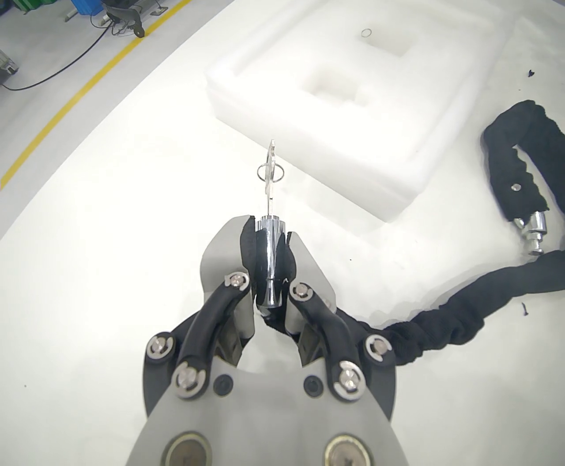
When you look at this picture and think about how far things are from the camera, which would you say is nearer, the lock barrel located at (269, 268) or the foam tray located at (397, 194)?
That would be the lock barrel.
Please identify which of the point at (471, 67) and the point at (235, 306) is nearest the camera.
The point at (235, 306).
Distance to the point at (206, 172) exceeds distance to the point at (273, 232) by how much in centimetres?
Around 7.8 cm deeper.
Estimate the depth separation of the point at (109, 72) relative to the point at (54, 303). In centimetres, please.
Around 115.7 cm, I think.
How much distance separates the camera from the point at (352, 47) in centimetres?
It's roughly 19.7 cm from the lens.
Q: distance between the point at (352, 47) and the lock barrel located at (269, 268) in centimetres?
Roughly 23.6 cm in a straight line.
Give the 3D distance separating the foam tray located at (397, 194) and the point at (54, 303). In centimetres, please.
approx 28.9 cm
